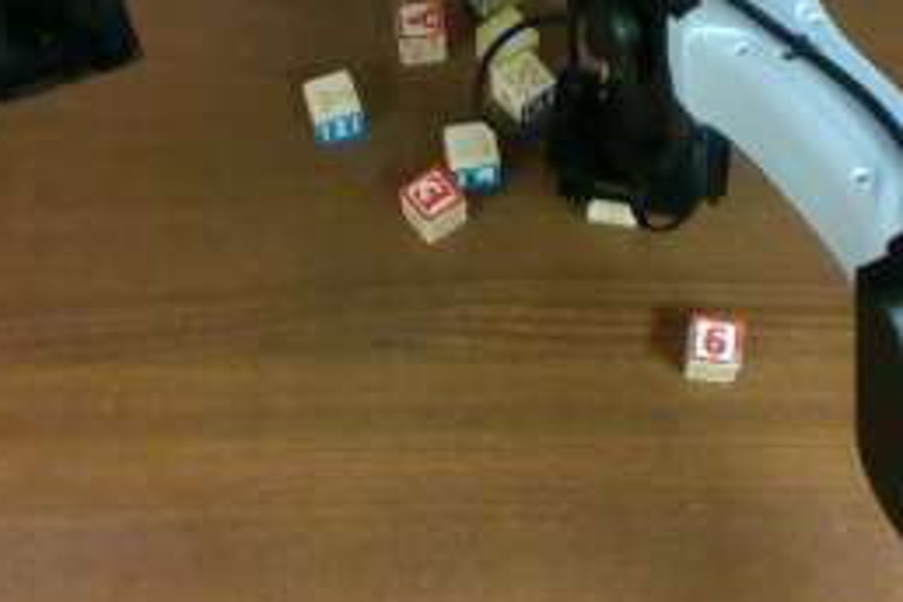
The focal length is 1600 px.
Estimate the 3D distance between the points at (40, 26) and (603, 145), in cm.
30.5
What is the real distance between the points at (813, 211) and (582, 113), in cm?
25.9
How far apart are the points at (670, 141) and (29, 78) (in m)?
0.32
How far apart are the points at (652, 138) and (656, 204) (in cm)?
6.7
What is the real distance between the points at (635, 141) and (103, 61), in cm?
27.4
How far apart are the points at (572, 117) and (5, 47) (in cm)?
31.8
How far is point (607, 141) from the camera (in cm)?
85.5
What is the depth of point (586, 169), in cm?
87.2
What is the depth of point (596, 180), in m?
0.87
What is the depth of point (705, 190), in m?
0.87
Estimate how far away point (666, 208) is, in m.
0.89
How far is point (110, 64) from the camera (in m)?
0.73
